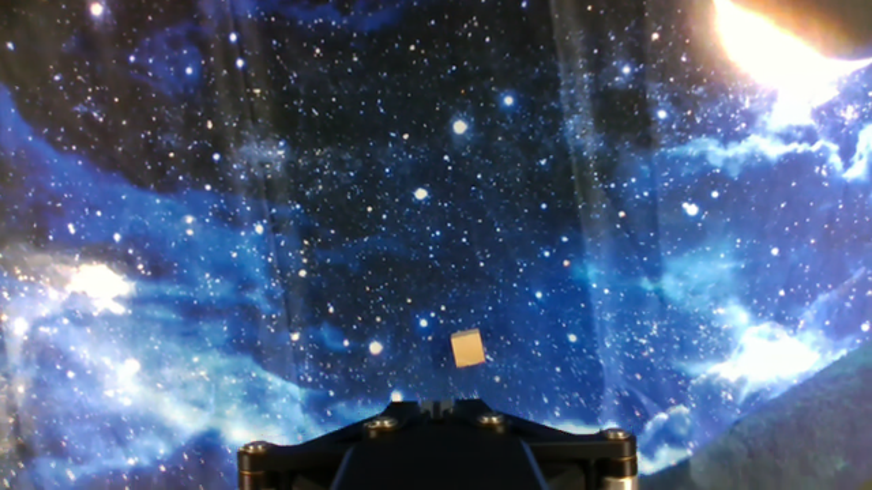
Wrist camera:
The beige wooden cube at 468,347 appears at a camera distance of 16.1 inches.
